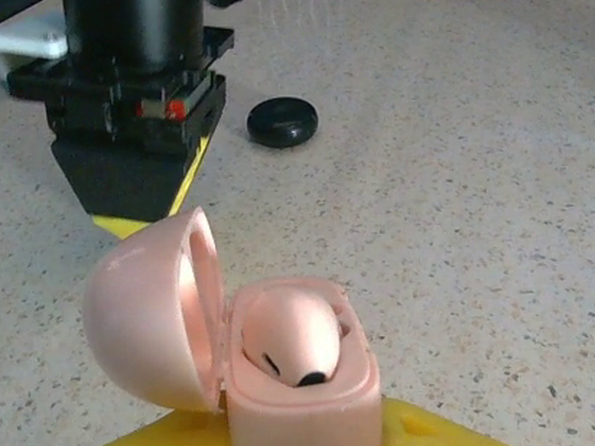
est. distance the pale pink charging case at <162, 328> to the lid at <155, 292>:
0.4 cm
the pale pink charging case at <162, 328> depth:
6.4 cm
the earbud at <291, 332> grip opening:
1.3 cm
